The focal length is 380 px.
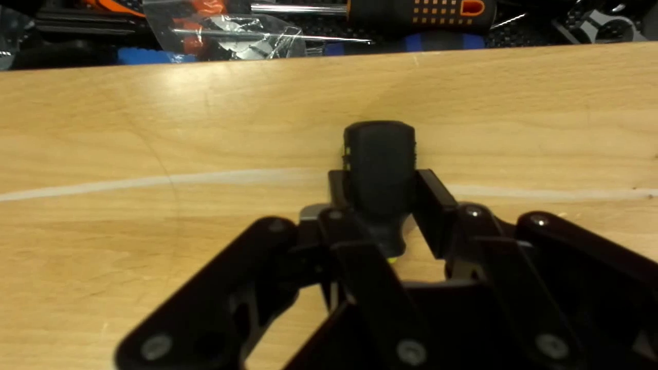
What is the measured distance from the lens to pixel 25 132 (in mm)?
202

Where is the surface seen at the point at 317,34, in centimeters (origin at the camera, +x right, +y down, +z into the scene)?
(-1.0, -12.1, 30.0)

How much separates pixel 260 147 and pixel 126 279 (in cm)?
10.4

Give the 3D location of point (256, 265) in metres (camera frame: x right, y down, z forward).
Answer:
(-0.019, 0.021, 0.100)

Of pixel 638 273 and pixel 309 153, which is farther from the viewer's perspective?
pixel 309 153

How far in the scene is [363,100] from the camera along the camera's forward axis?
0.647 feet

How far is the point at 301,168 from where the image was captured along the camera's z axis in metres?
0.20

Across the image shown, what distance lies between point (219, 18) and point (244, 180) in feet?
0.53

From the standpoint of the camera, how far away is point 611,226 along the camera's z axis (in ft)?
0.65

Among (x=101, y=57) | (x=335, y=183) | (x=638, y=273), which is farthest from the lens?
(x=101, y=57)

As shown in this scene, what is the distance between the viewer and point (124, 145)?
0.20m

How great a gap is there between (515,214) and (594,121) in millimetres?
62

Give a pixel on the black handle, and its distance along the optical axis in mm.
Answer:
[381,154], 158 mm

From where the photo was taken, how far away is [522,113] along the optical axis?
19.6 cm

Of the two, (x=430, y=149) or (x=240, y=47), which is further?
(x=240, y=47)

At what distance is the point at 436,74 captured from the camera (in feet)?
0.64

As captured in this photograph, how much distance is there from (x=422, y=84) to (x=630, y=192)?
12.2 cm

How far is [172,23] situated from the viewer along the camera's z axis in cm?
29.0
